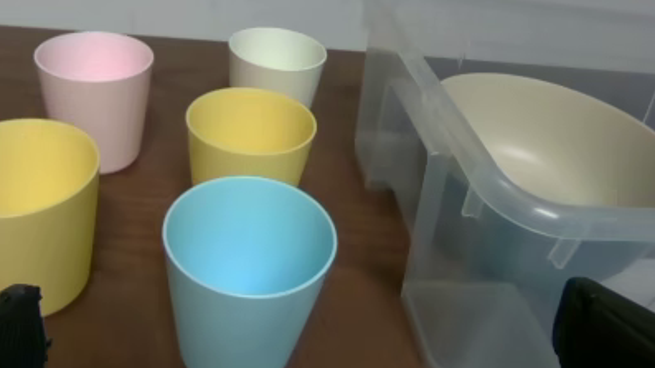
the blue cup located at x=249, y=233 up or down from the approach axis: Down
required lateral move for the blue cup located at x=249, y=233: Left
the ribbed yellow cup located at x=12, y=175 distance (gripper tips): 9.8 inches
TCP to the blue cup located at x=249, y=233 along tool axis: 6.0 inches
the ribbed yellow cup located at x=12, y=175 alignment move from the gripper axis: Left by 6.0 inches, then down by 3.3 inches
